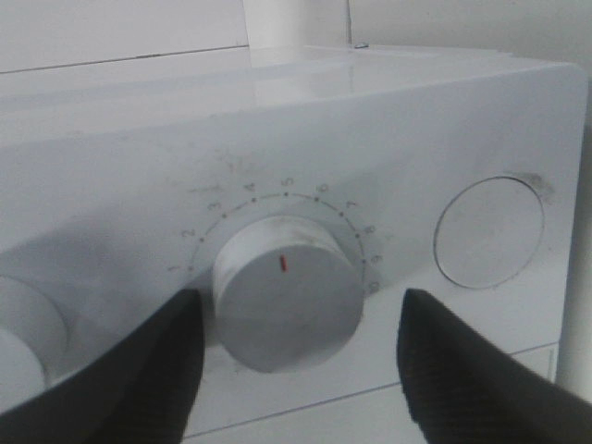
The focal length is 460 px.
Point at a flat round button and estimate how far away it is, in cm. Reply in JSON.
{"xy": [487, 233], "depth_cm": 13.6}
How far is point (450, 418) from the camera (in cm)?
8.9
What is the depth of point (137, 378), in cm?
7.7
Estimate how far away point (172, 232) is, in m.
0.116
